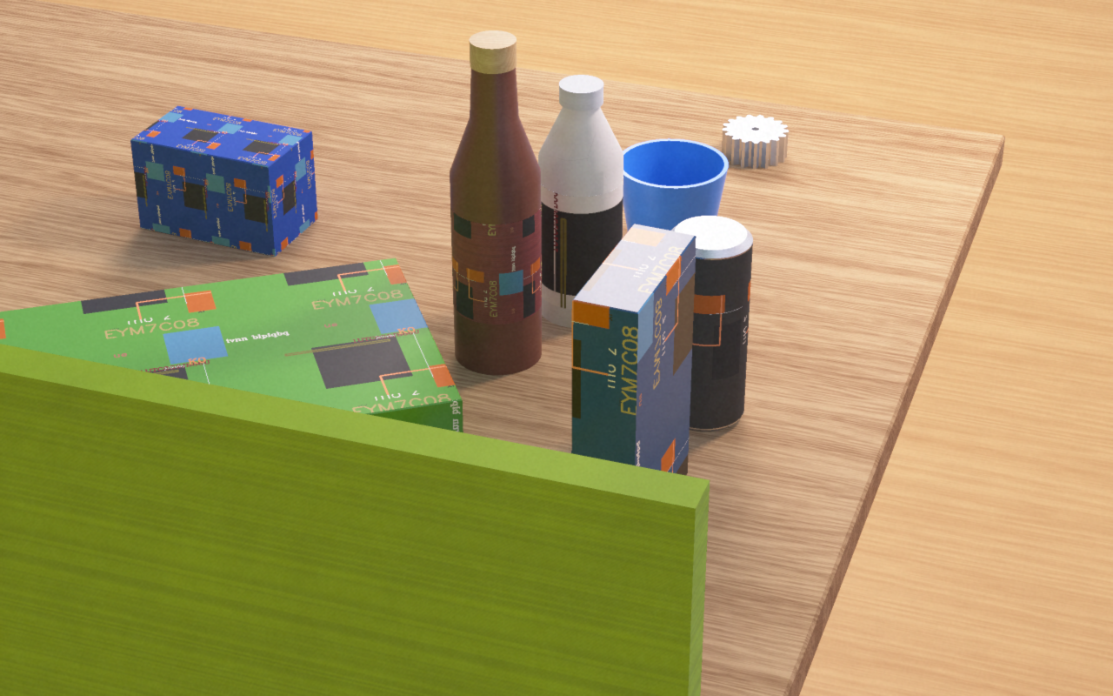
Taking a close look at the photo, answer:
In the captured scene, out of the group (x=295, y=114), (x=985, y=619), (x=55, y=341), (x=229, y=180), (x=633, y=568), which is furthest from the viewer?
(x=985, y=619)

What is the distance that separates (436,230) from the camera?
1.63 m

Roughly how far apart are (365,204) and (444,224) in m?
0.07

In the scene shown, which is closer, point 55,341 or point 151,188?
point 55,341

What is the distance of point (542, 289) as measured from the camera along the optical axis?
1.50m

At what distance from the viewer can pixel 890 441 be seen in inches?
55.12

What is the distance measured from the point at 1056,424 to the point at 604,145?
4.116ft

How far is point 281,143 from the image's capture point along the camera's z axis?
5.194 feet

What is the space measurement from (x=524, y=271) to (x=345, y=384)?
0.503 ft

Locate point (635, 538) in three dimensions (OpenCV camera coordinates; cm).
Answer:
(3.0, 7.3, 82.3)

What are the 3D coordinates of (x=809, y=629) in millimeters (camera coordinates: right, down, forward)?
(144, 159, 1212)

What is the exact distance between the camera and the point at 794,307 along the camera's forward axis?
1525mm

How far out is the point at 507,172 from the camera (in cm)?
137.4

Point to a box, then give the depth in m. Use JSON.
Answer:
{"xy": [225, 180], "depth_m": 1.573}

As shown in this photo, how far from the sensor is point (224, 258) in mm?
1588

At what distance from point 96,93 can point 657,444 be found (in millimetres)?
786

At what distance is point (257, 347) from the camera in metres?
1.38

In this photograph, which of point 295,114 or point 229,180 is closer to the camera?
point 229,180
